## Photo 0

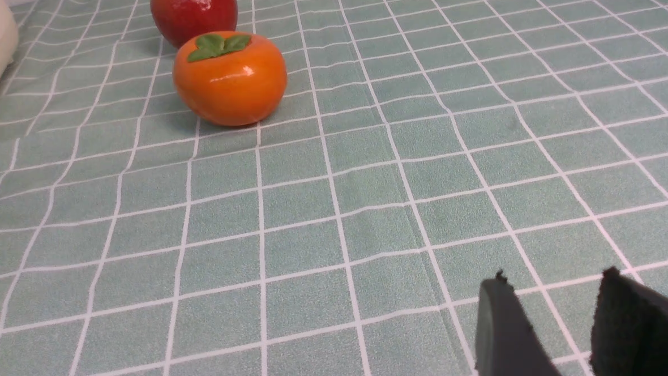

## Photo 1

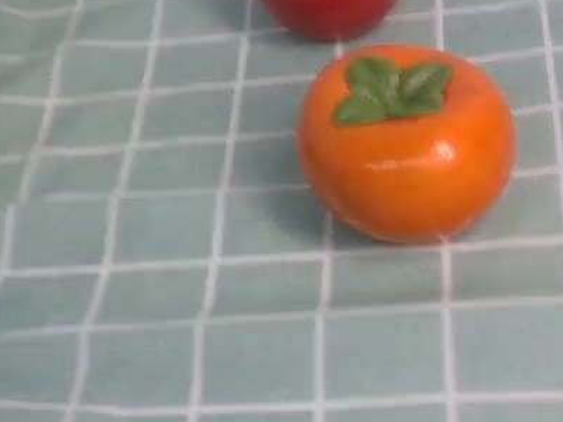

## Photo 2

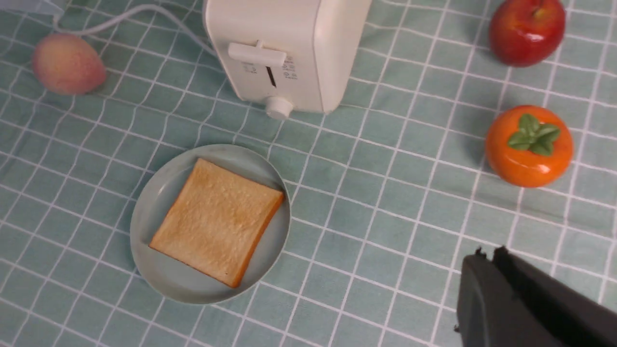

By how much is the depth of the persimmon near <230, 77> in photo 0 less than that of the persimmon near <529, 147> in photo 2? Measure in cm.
8.7 centimeters.
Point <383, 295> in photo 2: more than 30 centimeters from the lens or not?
Yes.
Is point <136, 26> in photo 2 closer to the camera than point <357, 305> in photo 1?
No.
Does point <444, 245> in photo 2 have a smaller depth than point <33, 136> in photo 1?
Yes.
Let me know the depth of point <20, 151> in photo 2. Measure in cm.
61.9 centimeters.
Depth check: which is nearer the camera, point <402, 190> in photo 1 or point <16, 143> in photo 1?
Point <402, 190> in photo 1.
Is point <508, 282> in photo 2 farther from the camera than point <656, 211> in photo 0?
No.
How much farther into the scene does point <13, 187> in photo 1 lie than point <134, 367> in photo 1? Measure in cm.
9.7 centimeters.
